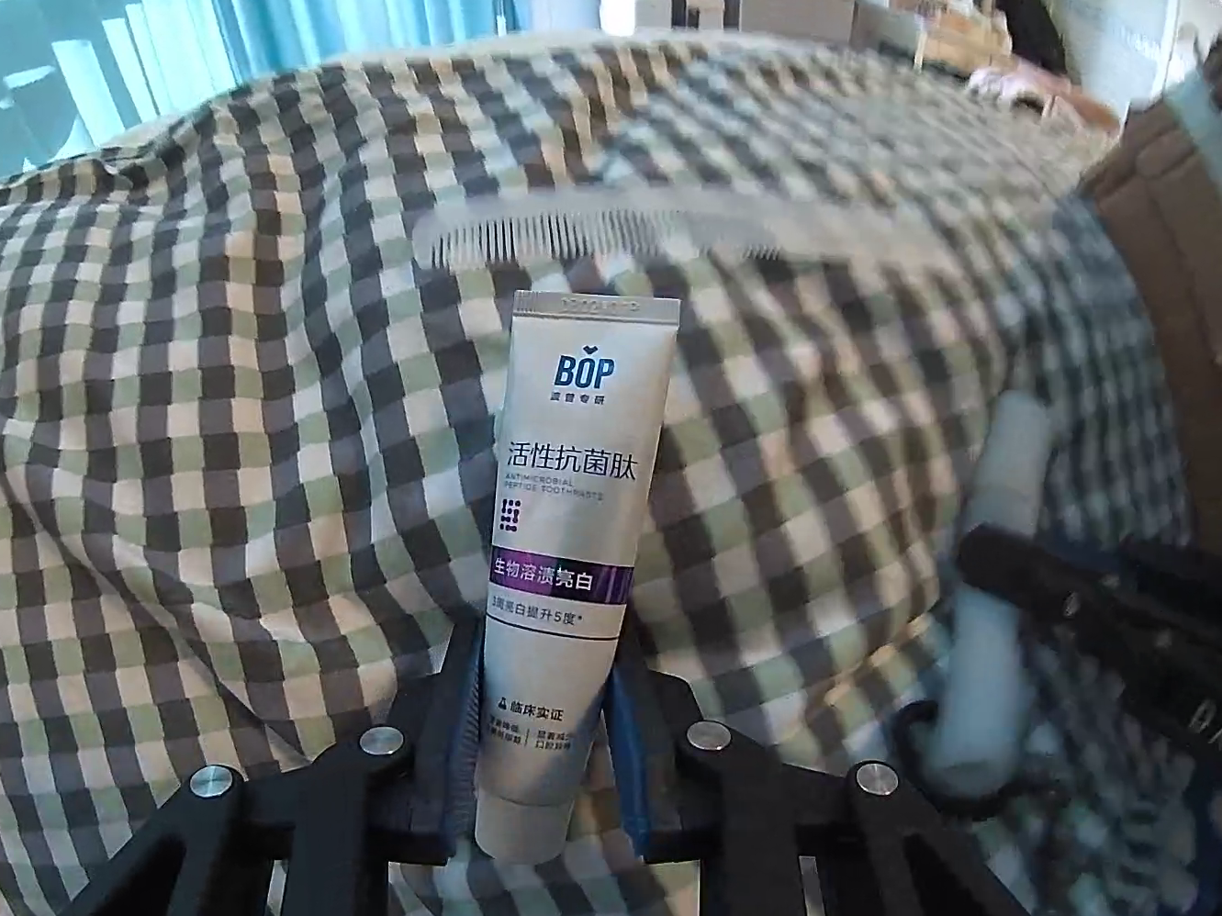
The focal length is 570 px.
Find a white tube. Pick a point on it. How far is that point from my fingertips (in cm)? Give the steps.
Where the fingertips would meet: at (536, 638), depth ~ 13.1 cm
White tube: at (588, 359), depth ~ 9.0 cm
Forward = object depth - fingertip depth = 9.0 - 13.1 = -4.1 cm
Right of the fingertips ~ 0.9 cm
Down from the fingertips ~ -5.6 cm
Straight-line distance = sqrt(forward**2 + right**2 + down**2) = sqrt((-4.1)**2 + 0.9**2 + (-5.6)**2) = 7.0 cm
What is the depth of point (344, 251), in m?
0.141
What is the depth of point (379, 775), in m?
0.070
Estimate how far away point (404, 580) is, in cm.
12.5
